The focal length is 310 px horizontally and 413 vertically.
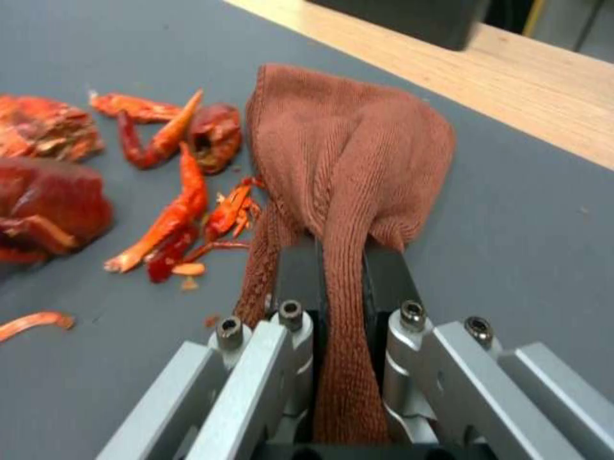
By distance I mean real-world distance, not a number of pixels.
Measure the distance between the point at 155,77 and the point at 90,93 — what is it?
1.84 inches

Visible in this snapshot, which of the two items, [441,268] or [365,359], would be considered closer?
[365,359]

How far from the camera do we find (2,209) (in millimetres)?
138

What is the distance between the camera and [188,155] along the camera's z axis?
191mm

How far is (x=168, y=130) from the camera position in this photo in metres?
0.199

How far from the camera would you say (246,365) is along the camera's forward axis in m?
0.071

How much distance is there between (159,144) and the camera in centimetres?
19.4

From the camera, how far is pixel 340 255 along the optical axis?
0.111 m

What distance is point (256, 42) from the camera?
315 mm

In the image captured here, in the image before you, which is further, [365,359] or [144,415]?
[365,359]

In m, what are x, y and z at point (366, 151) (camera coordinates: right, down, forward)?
(0.026, -0.026, 0.136)

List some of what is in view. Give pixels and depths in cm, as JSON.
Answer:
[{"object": "brown towel", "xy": [346, 154], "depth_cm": 13.8}]

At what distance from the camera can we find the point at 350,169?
13.1 centimetres

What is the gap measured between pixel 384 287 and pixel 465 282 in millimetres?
71

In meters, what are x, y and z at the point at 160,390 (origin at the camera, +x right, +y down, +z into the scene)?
(-0.032, 0.026, 0.069)

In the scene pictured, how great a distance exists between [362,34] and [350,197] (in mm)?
293

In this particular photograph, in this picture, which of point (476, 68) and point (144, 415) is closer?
point (144, 415)

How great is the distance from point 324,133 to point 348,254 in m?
0.059
